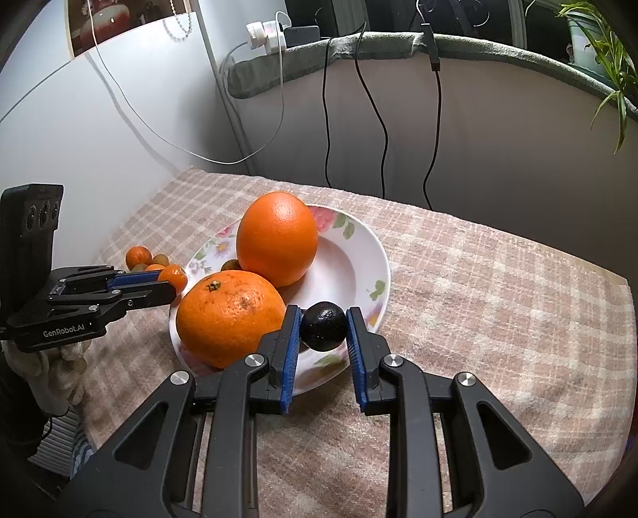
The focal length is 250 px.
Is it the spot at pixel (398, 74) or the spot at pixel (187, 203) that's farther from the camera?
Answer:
the spot at pixel (187, 203)
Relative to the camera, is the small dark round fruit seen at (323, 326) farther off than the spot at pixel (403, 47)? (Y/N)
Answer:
N
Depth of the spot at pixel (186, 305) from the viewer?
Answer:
approximately 0.129 metres
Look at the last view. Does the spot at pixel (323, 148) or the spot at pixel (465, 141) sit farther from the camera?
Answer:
the spot at pixel (323, 148)
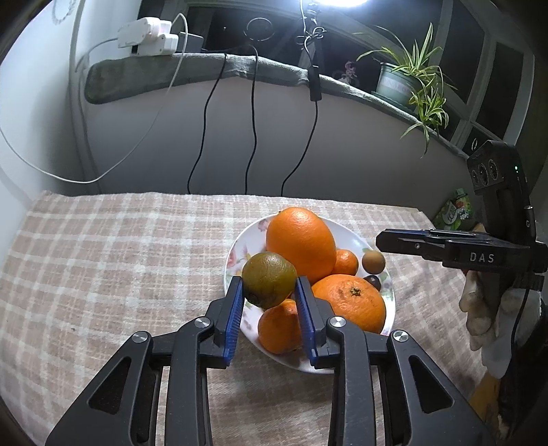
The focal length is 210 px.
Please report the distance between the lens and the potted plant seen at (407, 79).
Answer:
approximately 0.341 metres
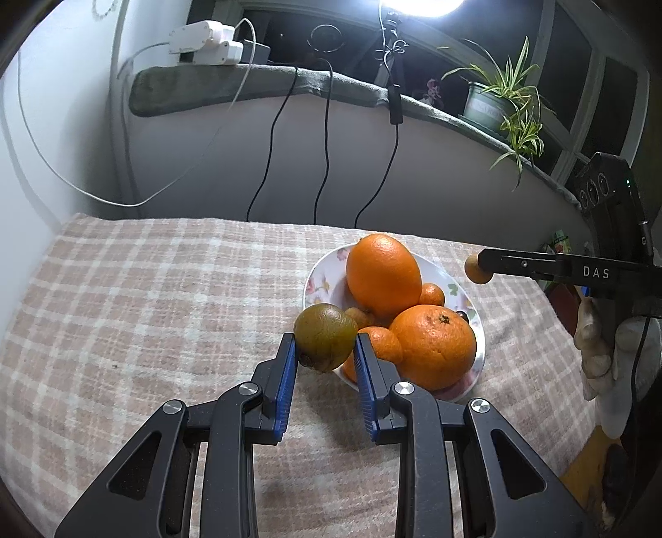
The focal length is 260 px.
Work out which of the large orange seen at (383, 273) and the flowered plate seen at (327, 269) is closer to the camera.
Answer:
the large orange
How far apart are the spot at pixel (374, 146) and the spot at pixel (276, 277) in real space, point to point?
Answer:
approximately 0.294 metres
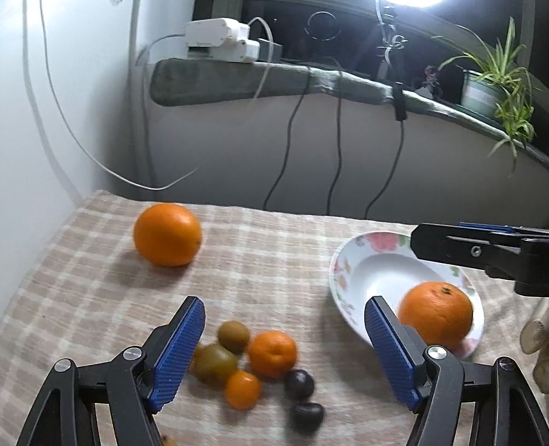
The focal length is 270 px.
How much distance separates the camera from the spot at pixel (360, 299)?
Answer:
approximately 0.242 metres
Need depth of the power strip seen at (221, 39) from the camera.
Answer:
approximately 0.341 metres
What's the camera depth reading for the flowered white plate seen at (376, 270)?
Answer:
approximately 0.278 metres
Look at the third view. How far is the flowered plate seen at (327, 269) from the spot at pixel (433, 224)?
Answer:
approximately 0.395 metres
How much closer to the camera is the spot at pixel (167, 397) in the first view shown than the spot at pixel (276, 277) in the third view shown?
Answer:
0.198 metres
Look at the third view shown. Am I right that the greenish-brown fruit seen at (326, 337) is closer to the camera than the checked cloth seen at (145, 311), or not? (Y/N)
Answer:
Y
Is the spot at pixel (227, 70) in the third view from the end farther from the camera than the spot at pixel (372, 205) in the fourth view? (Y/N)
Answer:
N
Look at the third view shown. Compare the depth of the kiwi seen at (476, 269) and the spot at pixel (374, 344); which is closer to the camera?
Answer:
the spot at pixel (374, 344)
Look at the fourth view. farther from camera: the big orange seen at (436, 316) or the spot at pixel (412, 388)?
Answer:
the big orange seen at (436, 316)
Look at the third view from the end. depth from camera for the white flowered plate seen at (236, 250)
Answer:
approximately 0.195 metres
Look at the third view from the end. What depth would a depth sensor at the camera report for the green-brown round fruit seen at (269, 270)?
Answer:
approximately 0.112 metres
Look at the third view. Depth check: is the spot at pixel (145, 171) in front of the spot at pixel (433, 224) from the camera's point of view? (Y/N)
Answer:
Y
